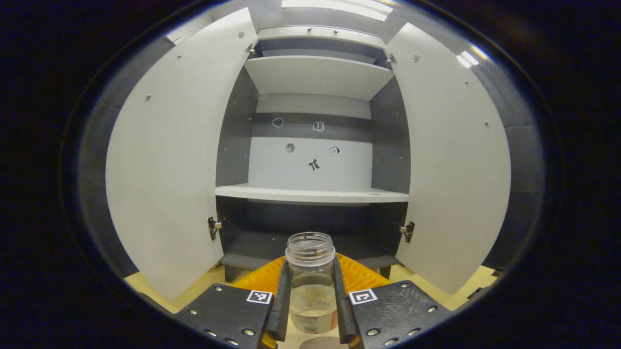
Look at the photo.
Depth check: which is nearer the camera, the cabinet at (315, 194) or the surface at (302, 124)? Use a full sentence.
Of the cabinet at (315, 194) and the surface at (302, 124), the lower depth value goes to the cabinet at (315, 194).
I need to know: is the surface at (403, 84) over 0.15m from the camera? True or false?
True.
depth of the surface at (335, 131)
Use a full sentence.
The surface at (335, 131) is at a depth of 0.610m.
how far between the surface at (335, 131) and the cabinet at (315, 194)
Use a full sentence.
Between the surface at (335, 131) and the cabinet at (315, 194), the distance is 0.380m.
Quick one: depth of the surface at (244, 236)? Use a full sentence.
The estimated depth of the surface at (244, 236) from the camera is 0.473m.
